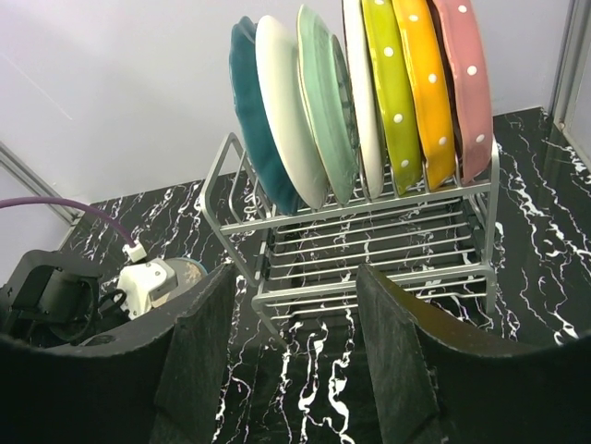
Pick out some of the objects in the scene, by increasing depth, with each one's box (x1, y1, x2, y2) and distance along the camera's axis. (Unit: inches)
1. pink plate: [431, 0, 493, 184]; 10.1 in
2. yellow plate: [392, 0, 455, 189]; 10.4 in
3. yellow plate: [362, 0, 422, 194]; 10.7 in
4. white plate: [343, 0, 385, 198]; 11.4 in
5. mint green plate: [297, 6, 359, 204]; 11.5 in
6. white plate: [256, 16, 328, 209]; 12.2 in
7. teal plate: [229, 17, 301, 216]; 12.5 in
8. metal dish rack: [199, 133, 500, 342]; 21.6 in

